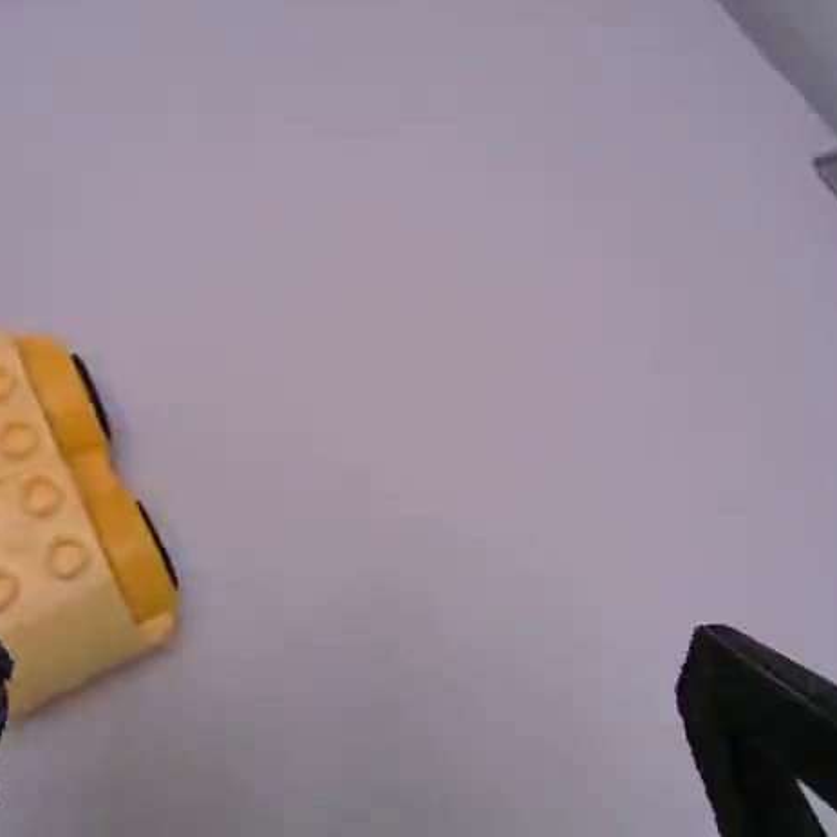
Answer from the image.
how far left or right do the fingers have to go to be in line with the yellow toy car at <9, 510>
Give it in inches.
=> 3.1 in to the left
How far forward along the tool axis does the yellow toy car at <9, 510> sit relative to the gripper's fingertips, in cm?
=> 6.8 cm
